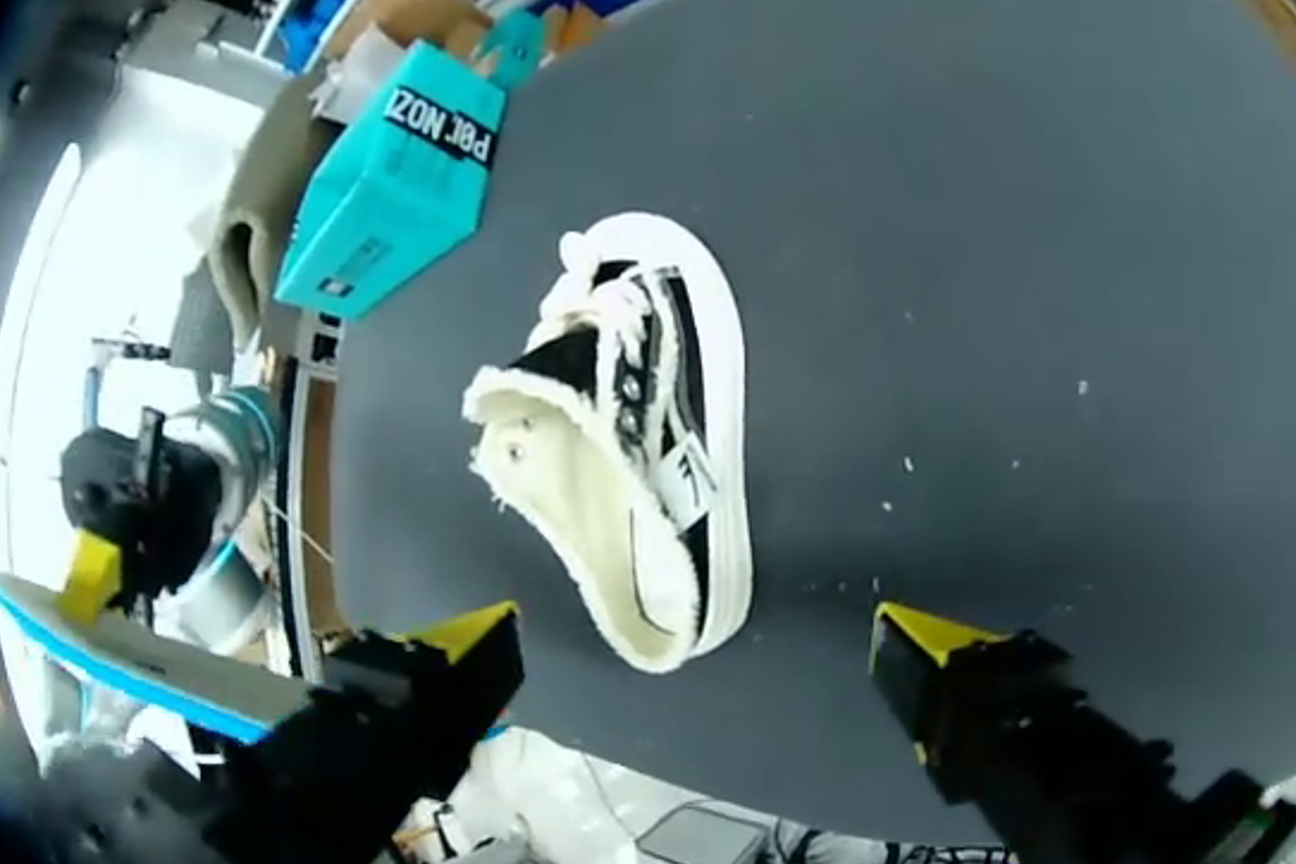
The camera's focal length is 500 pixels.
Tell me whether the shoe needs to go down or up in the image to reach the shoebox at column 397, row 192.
Up.
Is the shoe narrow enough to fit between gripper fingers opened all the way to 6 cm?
No.
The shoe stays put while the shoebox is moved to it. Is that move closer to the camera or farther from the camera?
Closer.
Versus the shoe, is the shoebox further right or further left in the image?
Left.
